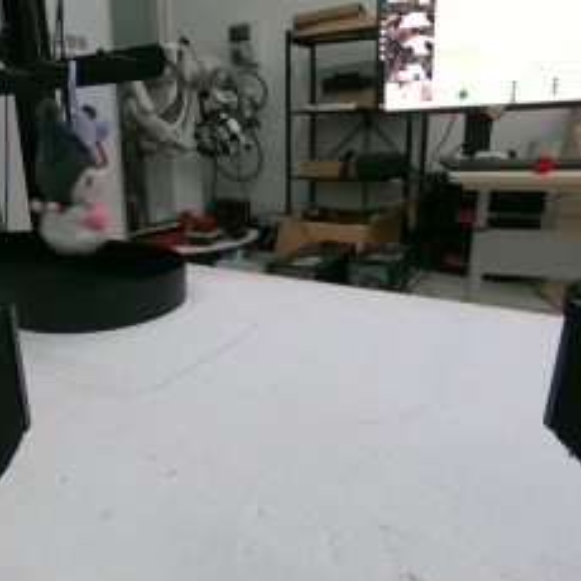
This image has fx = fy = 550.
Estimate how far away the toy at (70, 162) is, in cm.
48.0
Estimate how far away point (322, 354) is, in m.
0.337
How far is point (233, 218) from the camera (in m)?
3.263
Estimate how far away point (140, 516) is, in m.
0.204
